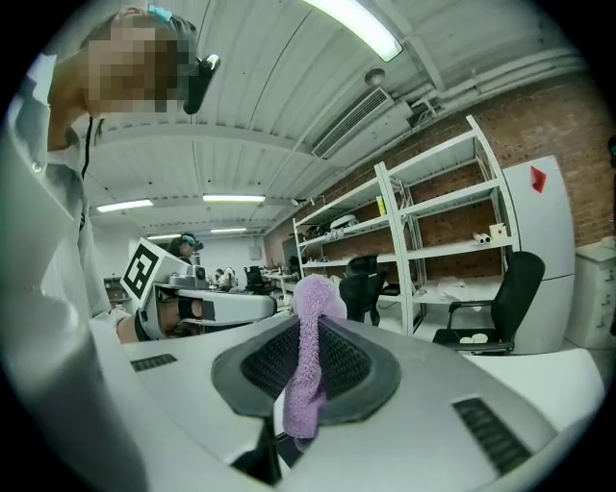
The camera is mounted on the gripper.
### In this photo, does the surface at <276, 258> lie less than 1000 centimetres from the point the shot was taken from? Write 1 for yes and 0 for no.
1

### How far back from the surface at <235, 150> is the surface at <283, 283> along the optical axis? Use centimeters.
By about 241 centimetres.

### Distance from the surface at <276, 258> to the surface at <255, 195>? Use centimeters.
That's roughly 324 centimetres.

